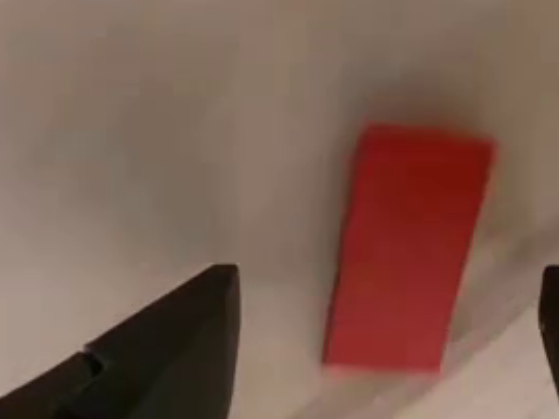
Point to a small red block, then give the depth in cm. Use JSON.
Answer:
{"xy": [407, 247], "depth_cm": 11.1}

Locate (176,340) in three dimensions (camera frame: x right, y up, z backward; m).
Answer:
(-0.011, -0.015, -0.079)

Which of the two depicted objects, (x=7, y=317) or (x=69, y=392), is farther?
(x=7, y=317)

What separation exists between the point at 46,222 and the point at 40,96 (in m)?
0.022

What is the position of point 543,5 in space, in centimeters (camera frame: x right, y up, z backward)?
(3.9, 3.0, -9.5)

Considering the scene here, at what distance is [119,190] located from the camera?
11.1 centimetres

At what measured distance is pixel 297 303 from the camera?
4.74 inches

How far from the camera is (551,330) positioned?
0.101 meters

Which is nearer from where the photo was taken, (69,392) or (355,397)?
(69,392)

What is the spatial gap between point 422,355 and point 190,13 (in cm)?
7.1

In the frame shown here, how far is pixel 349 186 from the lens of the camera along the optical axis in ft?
0.357

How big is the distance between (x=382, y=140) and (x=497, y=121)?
19 mm

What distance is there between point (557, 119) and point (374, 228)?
34mm

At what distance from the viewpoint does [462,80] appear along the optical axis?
0.329 feet

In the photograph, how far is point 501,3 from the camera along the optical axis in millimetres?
95

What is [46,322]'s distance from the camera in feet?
0.406

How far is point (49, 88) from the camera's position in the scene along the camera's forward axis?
10.3 centimetres

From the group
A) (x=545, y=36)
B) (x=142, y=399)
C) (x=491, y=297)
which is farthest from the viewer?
(x=491, y=297)
